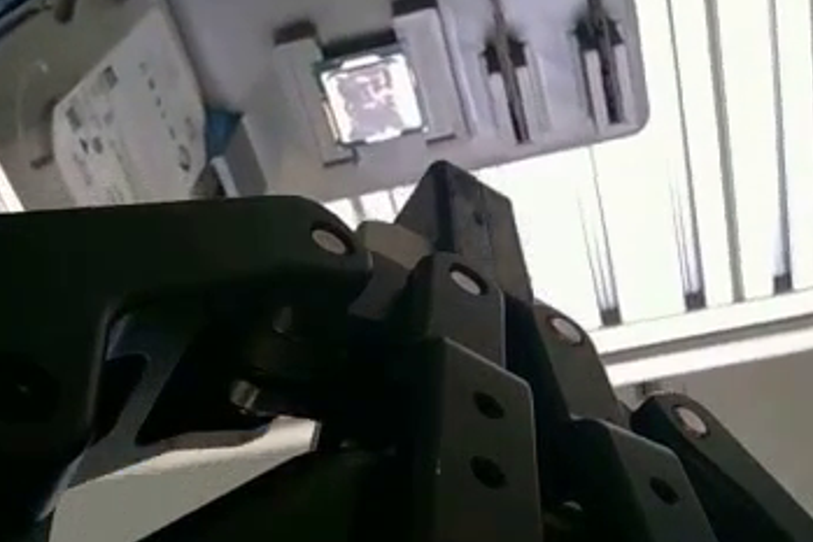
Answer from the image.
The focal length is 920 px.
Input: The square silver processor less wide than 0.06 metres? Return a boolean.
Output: true
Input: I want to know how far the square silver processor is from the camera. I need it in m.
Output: It's roughly 0.352 metres from the lens.
